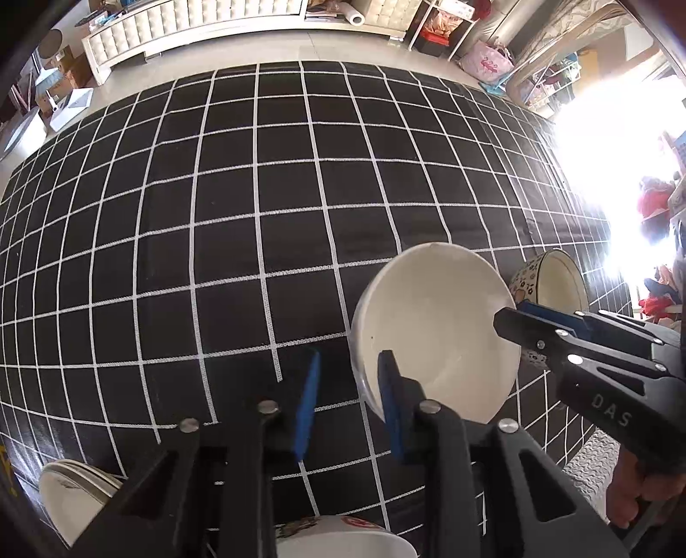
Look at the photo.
Prompt: Which sits further from the lens, the point at (x=339, y=271) or the point at (x=488, y=251)?
Response: point at (x=488, y=251)

Prompt: So how far is the point at (x=431, y=382) from the point at (x=444, y=466) in inches? Just the number.
Response: 4.9

Prompt: Report the depth value at the point at (x=323, y=429). Measure in inches. Just the number.
Response: 6.3

Prompt: 20 inches — is the point at (x=305, y=131) closer than that to the camera? (Y/N)
Response: Y

Prompt: What's the camera's distance to the point at (x=444, y=466) in inches? Just the number.
Response: 2.0

